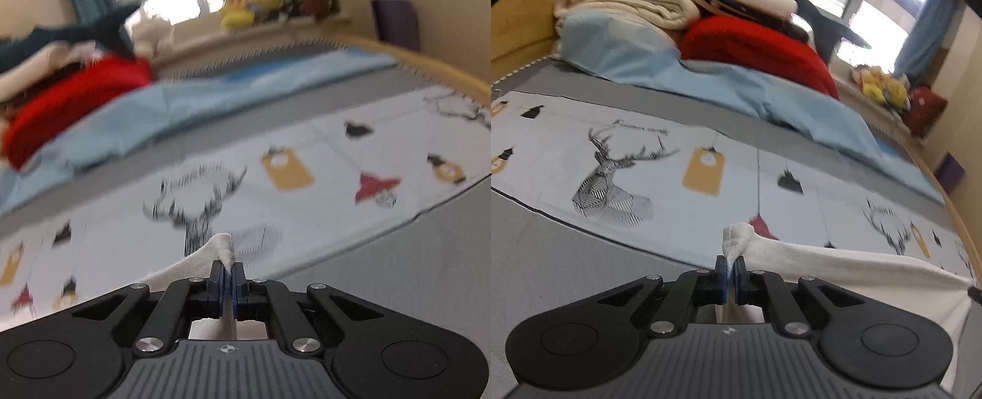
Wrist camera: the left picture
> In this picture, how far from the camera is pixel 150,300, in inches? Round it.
3 inches.
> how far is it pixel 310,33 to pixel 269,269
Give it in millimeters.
1247 millimeters.
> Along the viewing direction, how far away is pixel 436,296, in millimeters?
199 millimeters.
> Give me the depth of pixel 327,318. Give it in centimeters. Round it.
7 centimeters.
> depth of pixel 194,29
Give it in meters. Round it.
1.58 meters.
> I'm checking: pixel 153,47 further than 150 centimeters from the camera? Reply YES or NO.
NO.
